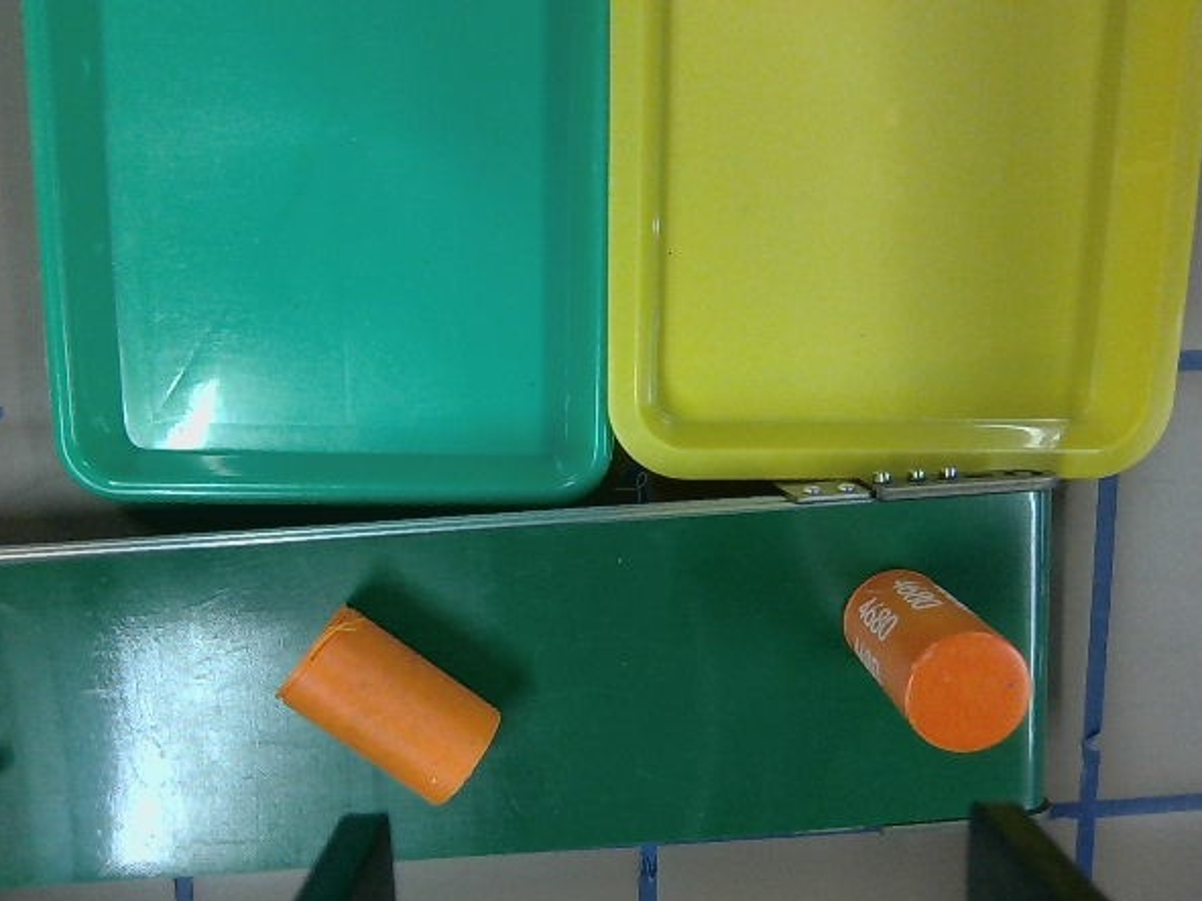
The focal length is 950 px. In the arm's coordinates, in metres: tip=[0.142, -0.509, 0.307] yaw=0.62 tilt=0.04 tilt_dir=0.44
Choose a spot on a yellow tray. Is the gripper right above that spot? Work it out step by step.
Yellow tray: pixel (899, 218)
Going straight down, the gripper lands at: (613, 557)
Offset right in the image ~ 0.142 m
Offset up in the image ~ 0.148 m
Image right, in the arm's axes = (cos(yaw), sin(yaw)) = (cos(0.62), sin(0.62)) = (0.814, 0.581)
Image up, in the arm's axes = (-sin(yaw), cos(yaw)) = (-0.581, 0.814)
Move = offset right * image right + offset up * image up = 0.142 * (0.814, 0.581) + 0.148 * (-0.581, 0.814) = (0.030, 0.203) m
Goal = tip + move = (0.142, -0.509) + (0.030, 0.203) = (0.172, -0.306) m
Distance to move = sqrt(0.030**2 + 0.203**2) = 0.205 m
Lined up (within 0.02 m)? 0.205 >= 0.02, so no
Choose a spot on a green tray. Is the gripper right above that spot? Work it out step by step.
Green tray: pixel (322, 214)
Going straight down, the gripper lands at: (613, 557)
Offset right in the image ~ -0.128 m
Offset up in the image ~ 0.154 m
Image right, in the arm's axes = (cos(yaw), sin(yaw)) = (cos(0.62), sin(0.62)) = (0.814, 0.581)
Image up, in the arm's axes = (-sin(yaw), cos(yaw)) = (-0.581, 0.814)
Move = offset right * image right + offset up * image up = -0.128 * (0.814, 0.581) + 0.154 * (-0.581, 0.814) = (-0.194, 0.051) m
Goal = tip + move = (0.142, -0.509) + (-0.194, 0.051) = (-0.052, -0.458) m
Distance to move = sqrt((-0.194)**2 + 0.051**2) = 0.201 m
Lined up (within 0.02 m)? 0.201 >= 0.02, so no
